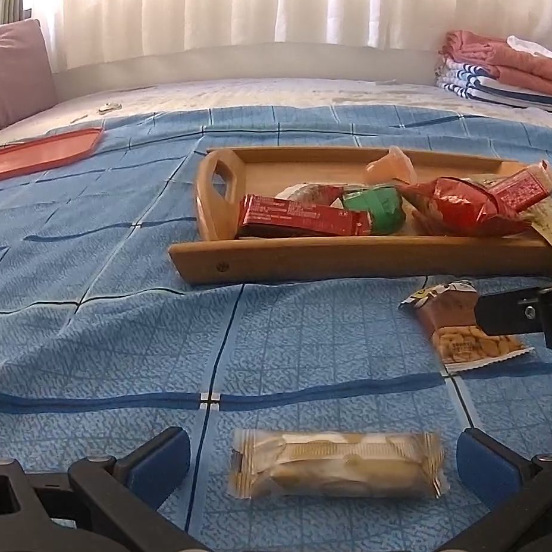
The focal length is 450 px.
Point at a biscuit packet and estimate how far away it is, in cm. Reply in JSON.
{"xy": [336, 471], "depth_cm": 13.9}
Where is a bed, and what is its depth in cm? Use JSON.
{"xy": [32, 319], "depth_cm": 22.2}
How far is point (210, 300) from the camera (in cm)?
23.2
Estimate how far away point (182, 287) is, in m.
0.25
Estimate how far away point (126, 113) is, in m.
0.90
